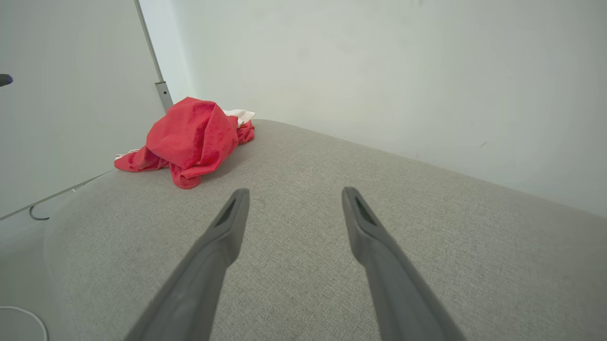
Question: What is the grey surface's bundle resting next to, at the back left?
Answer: the white wall or panel

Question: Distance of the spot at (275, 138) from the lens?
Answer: 473mm from the camera.

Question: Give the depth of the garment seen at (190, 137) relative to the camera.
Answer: Around 343mm.

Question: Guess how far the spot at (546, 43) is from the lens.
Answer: Roughly 342mm.

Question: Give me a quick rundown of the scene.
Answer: A wrist-camera view over a plain grey surface with white walls or panels behind it. A crumpled red cloth with a bit of white sits toward the back left, and the two dark gripper fingers are open in the foreground with nothing between them. Part of a thin cable or cord shows at the lower left.

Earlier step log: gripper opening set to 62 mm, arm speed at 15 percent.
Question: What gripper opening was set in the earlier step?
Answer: 62 mm

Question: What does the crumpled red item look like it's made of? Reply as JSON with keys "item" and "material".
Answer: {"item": "crumpled red item", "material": "fabric"}

